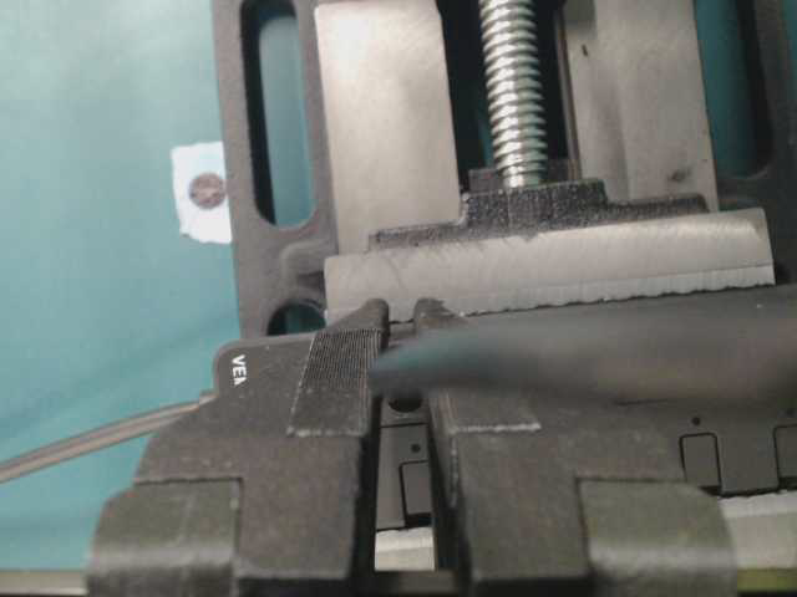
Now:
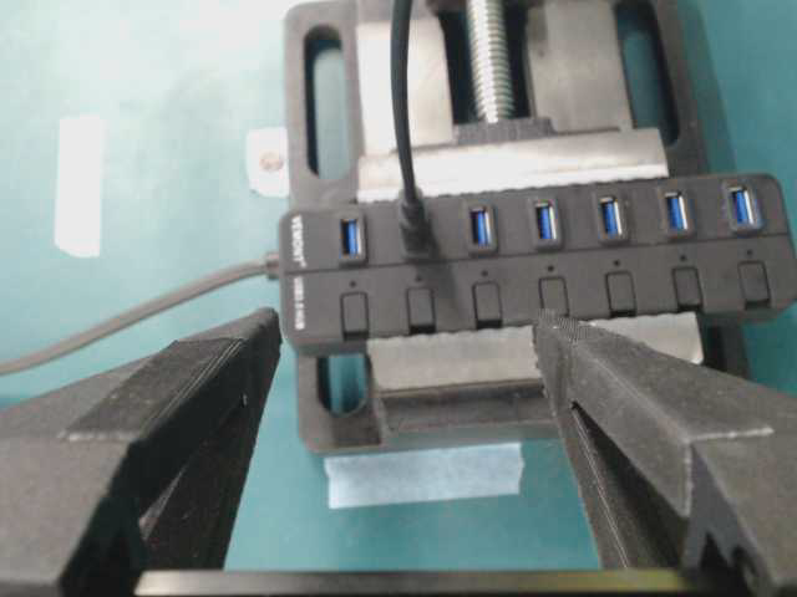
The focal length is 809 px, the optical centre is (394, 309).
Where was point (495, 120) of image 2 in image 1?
[521, 180]
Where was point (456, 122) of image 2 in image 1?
[460, 138]
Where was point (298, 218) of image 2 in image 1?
[240, 357]
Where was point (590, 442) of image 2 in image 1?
on the gripper
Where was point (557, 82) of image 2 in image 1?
[607, 97]
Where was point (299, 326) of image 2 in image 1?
hidden
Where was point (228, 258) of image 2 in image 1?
[157, 331]
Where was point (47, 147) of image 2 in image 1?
out of view
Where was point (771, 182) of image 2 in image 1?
out of view
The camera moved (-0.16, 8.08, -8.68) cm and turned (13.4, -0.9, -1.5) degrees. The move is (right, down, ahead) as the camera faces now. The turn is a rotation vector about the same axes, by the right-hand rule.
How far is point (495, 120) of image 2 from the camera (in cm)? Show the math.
Same point in image 1: (521, 180)
Lens distortion: small
Corrected for the turn = (521, 180) rotated by (-13.4, 0.9, 1.5) degrees = (534, 374)
Disparity in y = 374 - 120 = 254 px
Pixels from centre = 374 - 309 = 65 px
Depth = (focal length · move down - pixels from centre · move ahead) / disparity = (809 · 8.08 - 65 · (-8.68)) / 254 = (6536.72 - (-564.2)) / 254 = 7100.92 / 254 = 28.0 cm
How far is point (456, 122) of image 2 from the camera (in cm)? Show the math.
Same point in image 1: (460, 138)
Lens distortion: small
Corrected for the turn = (460, 138) rotated by (-13.4, 0.9, 1.5) degrees = (473, 331)
Disparity in y = 331 - 122 = 209 px
Pixels from centre = 331 - 309 = 22 px
Depth = (focal length · move down - pixels from centre · move ahead) / disparity = (809 · 8.08 - 22 · (-8.68)) / 209 = (6536.72 - (-190.96)) / 209 = 6727.68 / 209 = 32.2 cm
